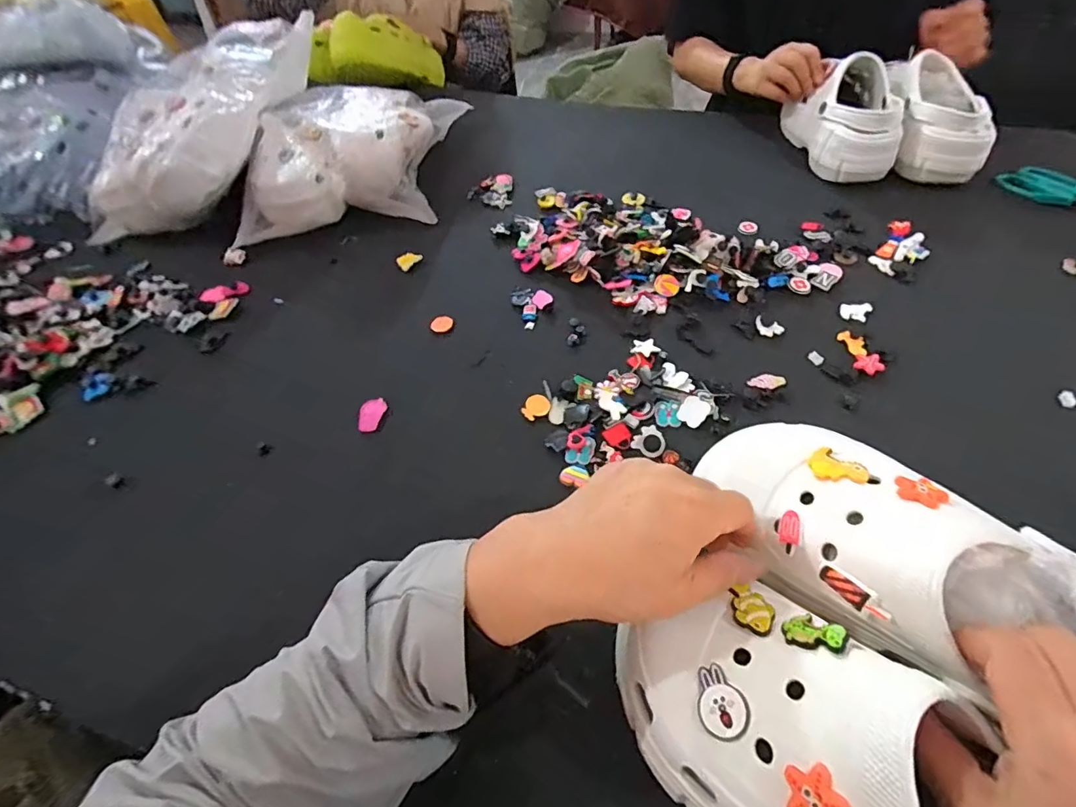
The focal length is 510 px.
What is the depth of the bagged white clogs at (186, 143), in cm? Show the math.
Opposite edges: (268, 21), (100, 245)
Real size ≈ 36.3 cm
Apparent size = √((268 − 100)² + (245 − 21)²) = 280 px
Distance from the camera = focal length × real size / apparent size = 510 × 36.3 / 280 = 66.1 cm
